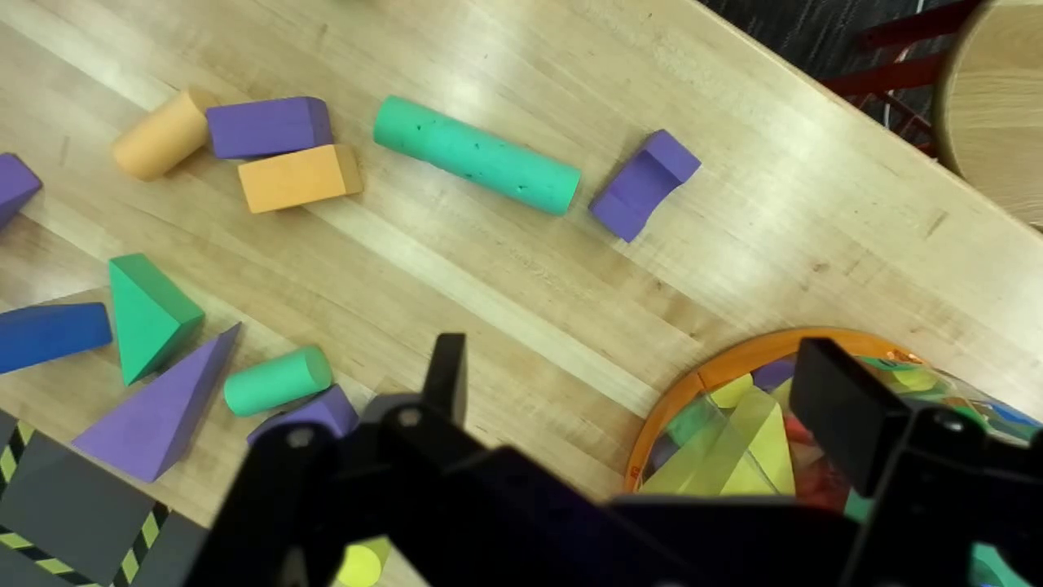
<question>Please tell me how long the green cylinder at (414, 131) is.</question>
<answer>~156 millimetres.</answer>
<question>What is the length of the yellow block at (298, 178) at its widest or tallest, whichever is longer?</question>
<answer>~85 millimetres.</answer>
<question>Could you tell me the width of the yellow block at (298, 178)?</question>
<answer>~38 millimetres.</answer>
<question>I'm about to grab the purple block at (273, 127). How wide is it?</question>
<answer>~39 millimetres.</answer>
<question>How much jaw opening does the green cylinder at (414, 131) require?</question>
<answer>~37 millimetres.</answer>
